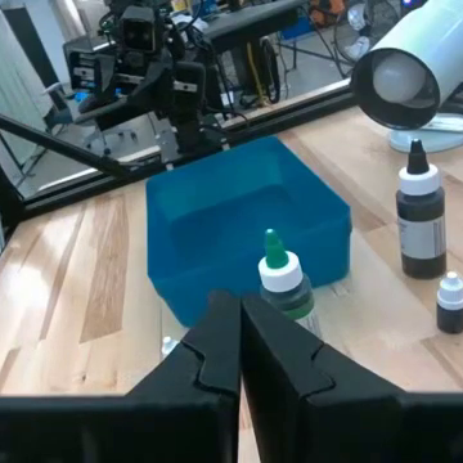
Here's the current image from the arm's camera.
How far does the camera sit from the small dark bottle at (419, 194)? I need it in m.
0.313
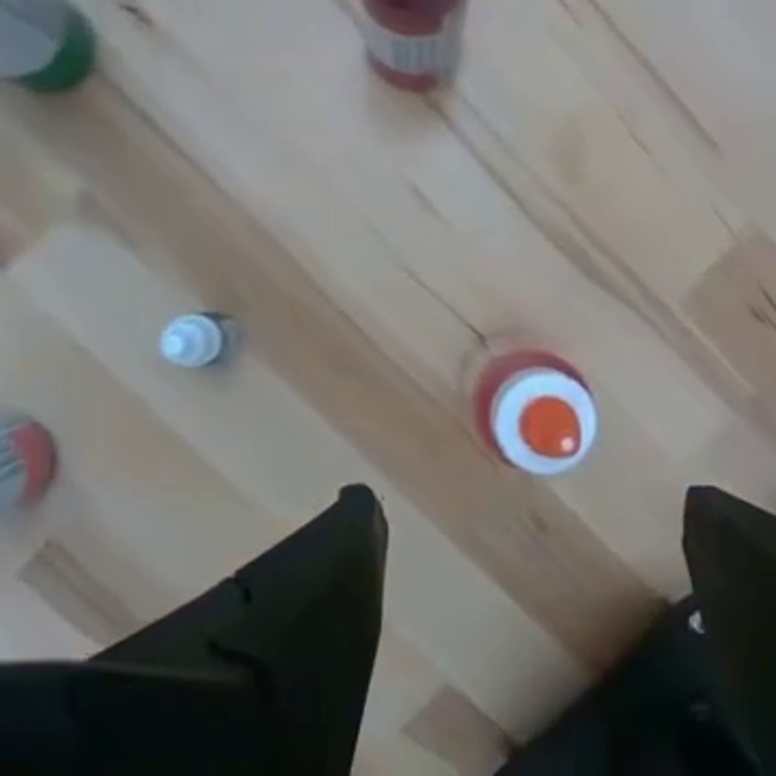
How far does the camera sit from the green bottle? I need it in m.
0.208
